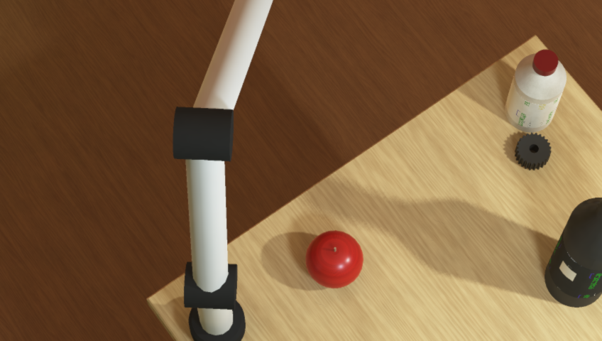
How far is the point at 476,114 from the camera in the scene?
2.069m

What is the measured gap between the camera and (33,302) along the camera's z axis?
284.5 centimetres

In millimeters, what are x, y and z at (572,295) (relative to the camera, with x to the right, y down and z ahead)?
(330, 152, 1935)

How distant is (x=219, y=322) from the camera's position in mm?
1877

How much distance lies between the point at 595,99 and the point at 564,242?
1198mm

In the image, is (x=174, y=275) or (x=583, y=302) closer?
(x=583, y=302)

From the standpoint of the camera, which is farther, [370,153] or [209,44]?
[209,44]

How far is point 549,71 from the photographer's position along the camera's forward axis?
75.89 inches

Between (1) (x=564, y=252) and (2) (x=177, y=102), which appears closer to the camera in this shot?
(1) (x=564, y=252)

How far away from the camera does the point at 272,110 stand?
117.45 inches

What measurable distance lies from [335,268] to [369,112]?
42.59 inches

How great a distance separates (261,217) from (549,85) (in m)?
1.042

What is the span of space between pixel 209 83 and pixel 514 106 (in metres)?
0.535

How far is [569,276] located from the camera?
188.5cm

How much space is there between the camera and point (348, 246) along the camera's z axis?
1.937 meters

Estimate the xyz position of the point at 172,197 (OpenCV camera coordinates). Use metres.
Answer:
(-0.235, 0.050, 2.919)

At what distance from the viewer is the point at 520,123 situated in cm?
204.3
